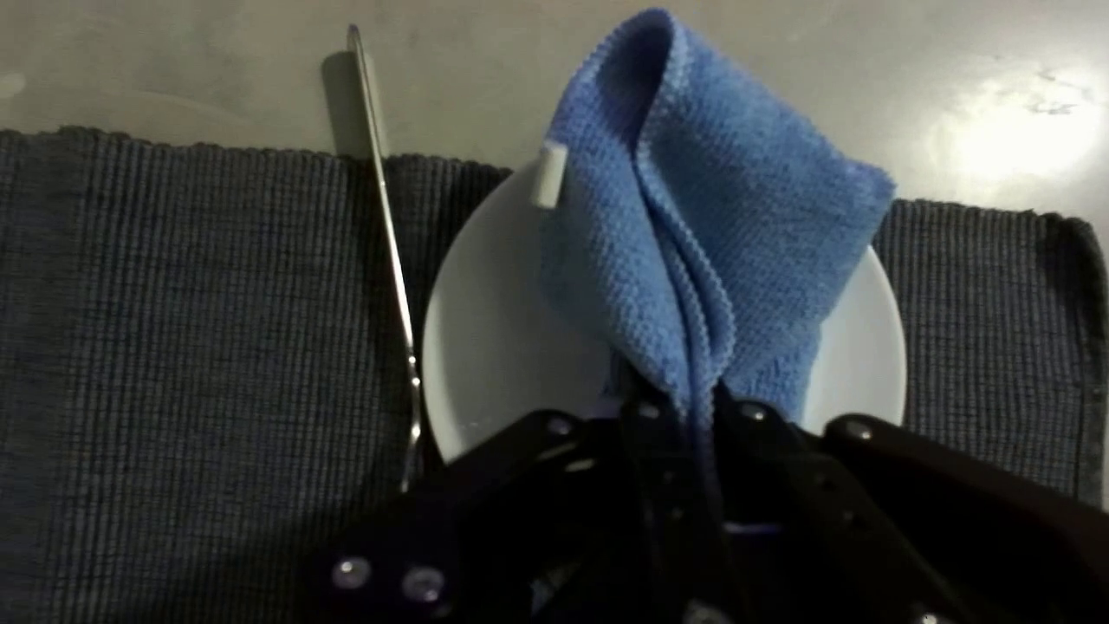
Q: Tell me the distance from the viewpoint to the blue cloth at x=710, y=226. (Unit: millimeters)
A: about 145 mm
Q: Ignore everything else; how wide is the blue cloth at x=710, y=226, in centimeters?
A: about 8.2 cm
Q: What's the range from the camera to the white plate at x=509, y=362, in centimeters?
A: about 18.7 cm
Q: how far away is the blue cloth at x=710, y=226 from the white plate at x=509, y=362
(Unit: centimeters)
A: about 7.3 cm
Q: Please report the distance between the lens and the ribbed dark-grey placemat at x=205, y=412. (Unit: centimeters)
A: about 19.3 cm
